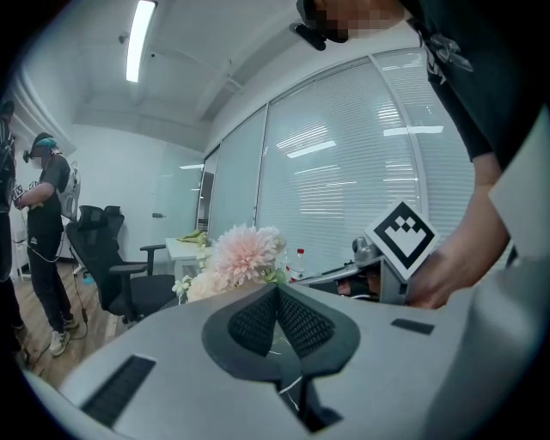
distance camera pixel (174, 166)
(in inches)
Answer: 82.9 in.
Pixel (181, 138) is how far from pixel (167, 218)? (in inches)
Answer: 68.2 in.
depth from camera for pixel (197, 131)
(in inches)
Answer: 94.9 in.
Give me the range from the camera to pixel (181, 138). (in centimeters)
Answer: 217.0 cm.
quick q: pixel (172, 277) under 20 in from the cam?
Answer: No.
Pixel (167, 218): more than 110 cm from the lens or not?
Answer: Yes.
